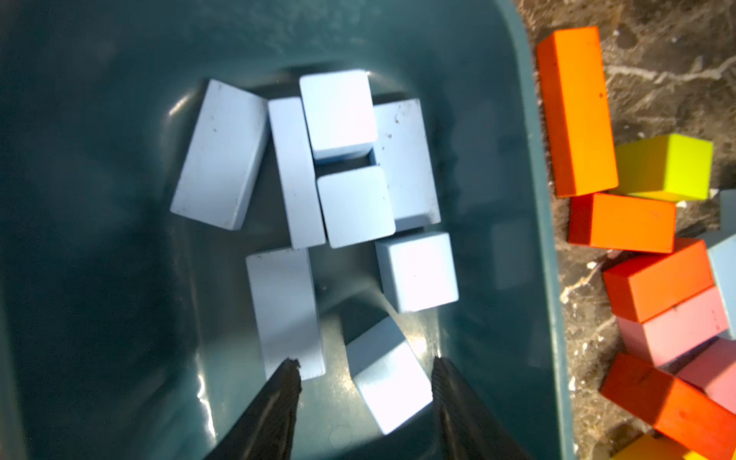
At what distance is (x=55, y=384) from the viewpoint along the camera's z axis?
7.5cm

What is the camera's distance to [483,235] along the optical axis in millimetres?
113

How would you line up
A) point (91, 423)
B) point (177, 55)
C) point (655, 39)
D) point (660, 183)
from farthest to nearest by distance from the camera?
point (655, 39) → point (660, 183) → point (177, 55) → point (91, 423)

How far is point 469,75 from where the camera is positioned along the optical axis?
106 mm

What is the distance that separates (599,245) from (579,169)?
4.4 centimetres

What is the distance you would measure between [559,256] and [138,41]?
0.772 feet

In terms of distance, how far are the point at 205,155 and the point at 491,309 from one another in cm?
14.4

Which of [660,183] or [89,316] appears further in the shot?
[660,183]

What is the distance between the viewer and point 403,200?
0.130 meters

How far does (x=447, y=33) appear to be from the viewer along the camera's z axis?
0.104 meters

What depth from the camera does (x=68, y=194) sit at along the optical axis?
0.279 feet

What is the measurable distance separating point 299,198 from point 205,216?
4.6 centimetres

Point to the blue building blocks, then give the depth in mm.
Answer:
(355, 207), 112 mm

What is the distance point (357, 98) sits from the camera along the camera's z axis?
0.112 meters

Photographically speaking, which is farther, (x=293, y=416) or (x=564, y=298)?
(x=564, y=298)

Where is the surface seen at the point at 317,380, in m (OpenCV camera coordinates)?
(-0.024, 0.080, 0.140)

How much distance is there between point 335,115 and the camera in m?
0.111

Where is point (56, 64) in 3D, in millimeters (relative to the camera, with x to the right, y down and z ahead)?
(-95, -46, 80)
